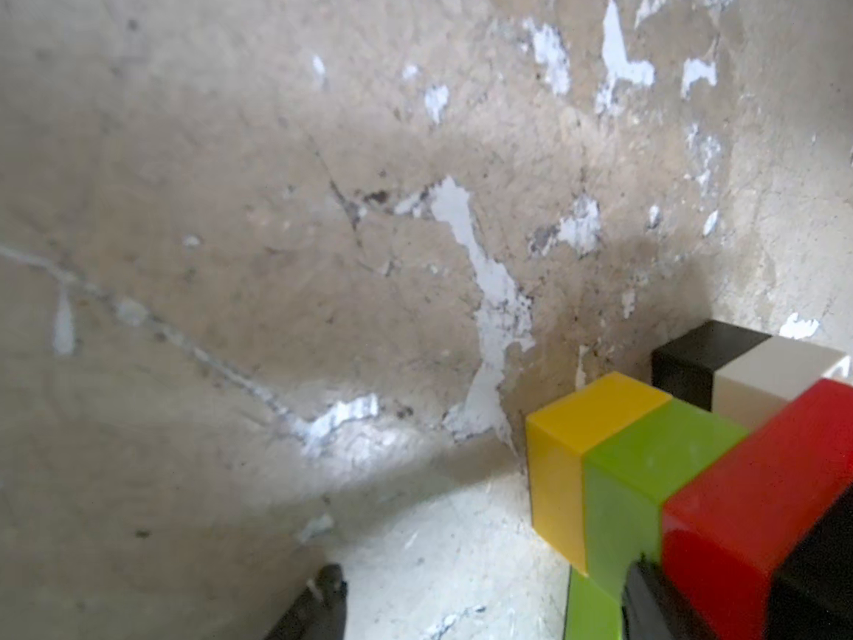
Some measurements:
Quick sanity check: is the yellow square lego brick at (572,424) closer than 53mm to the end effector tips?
Yes.
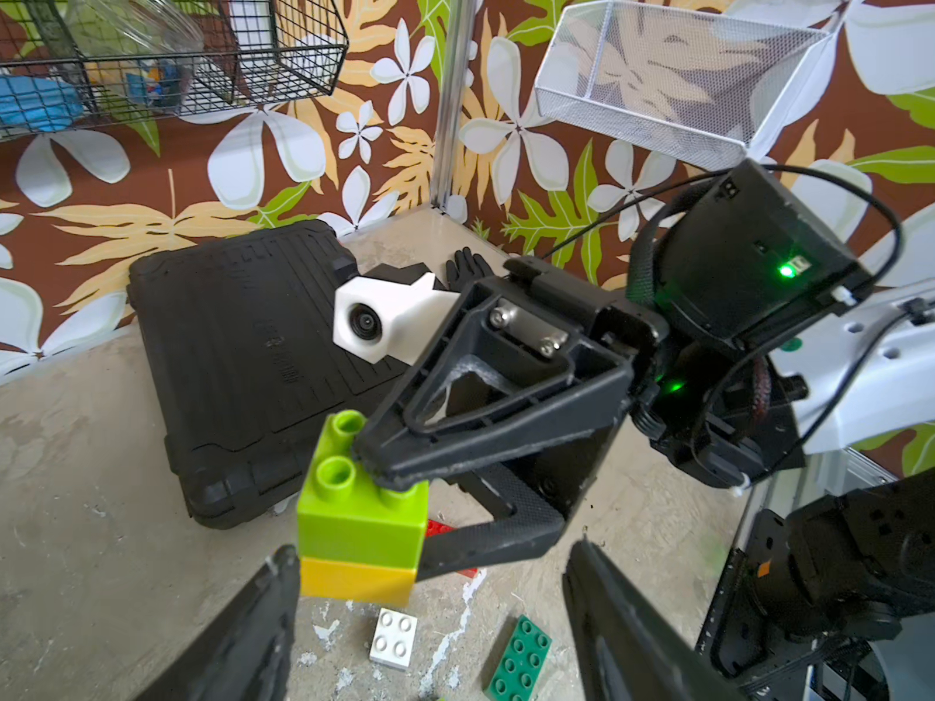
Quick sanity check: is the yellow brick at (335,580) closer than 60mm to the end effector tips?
Yes.
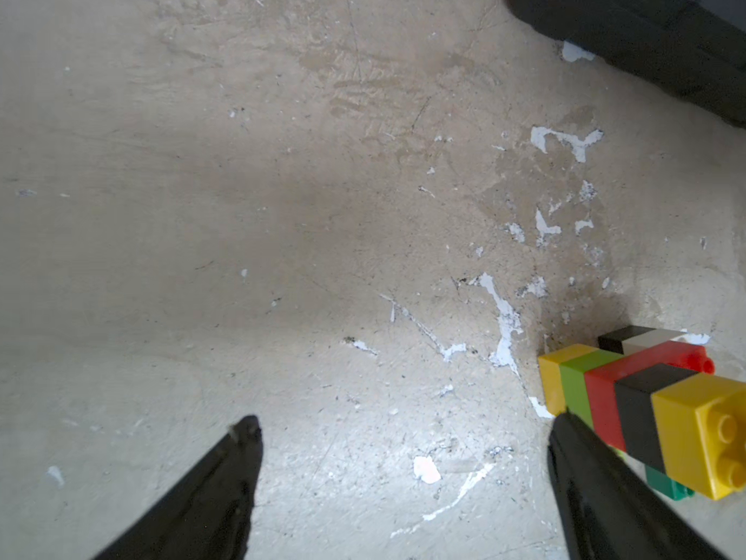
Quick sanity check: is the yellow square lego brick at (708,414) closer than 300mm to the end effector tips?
Yes.
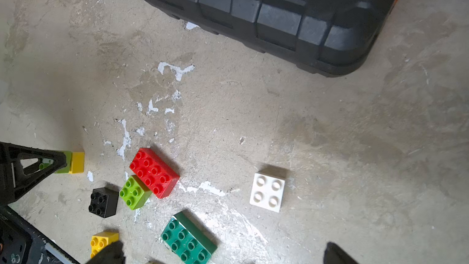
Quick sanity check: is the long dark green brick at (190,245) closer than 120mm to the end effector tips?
No.
